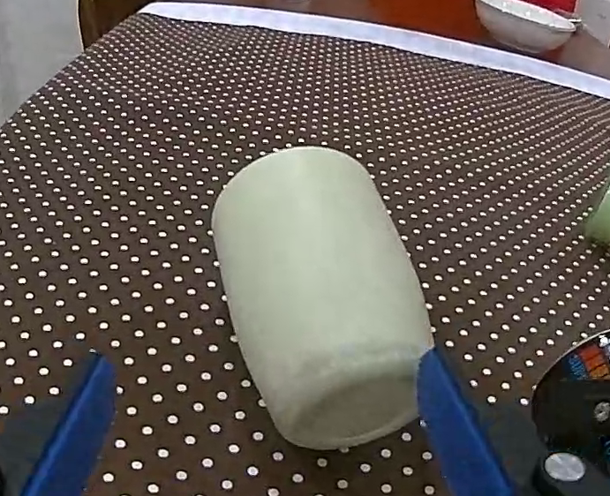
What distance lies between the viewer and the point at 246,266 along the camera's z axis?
20.4 centimetres

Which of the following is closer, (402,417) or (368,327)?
(368,327)

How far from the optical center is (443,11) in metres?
0.86

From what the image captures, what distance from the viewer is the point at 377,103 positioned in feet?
1.59

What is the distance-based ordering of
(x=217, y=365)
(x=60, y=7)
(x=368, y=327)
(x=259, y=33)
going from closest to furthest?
(x=368, y=327) → (x=217, y=365) → (x=259, y=33) → (x=60, y=7)

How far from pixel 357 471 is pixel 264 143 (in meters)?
0.26

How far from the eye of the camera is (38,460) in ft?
0.25

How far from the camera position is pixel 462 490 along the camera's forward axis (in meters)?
0.09

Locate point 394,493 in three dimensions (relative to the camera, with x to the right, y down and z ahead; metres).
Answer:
(0.036, 0.097, 0.197)

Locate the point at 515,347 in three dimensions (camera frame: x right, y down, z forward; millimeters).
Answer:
(111, 53, 268)

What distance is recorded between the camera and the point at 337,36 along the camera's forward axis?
24.86 inches

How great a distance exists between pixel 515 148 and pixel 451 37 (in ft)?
1.12

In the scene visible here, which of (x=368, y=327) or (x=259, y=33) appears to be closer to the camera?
(x=368, y=327)

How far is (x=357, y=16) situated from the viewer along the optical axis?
742 millimetres

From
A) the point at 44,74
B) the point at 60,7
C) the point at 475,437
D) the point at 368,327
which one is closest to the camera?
the point at 475,437

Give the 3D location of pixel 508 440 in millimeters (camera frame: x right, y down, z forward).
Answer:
(36, 34, 87)

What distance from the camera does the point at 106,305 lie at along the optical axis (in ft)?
0.82

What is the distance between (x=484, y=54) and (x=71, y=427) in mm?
706

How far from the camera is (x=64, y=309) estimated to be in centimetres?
24.5

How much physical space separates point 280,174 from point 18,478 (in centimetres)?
16.7

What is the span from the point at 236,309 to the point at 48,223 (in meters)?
0.15

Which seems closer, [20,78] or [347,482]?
[347,482]

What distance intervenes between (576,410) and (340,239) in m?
0.10
